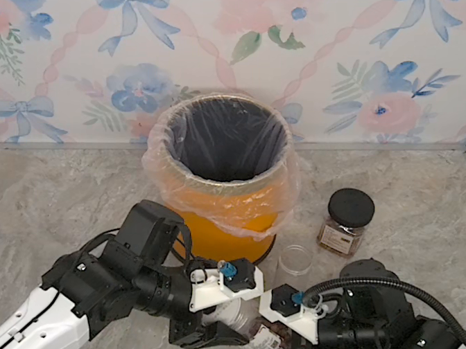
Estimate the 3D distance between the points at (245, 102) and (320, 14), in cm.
24.8
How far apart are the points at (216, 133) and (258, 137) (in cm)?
8.9
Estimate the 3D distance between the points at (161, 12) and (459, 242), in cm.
76.5
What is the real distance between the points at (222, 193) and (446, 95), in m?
0.661
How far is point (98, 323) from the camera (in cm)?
53.4
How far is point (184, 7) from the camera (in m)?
1.000
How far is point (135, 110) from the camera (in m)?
1.191
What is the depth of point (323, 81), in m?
1.139
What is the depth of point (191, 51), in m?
1.073
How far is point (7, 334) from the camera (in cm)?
48.1
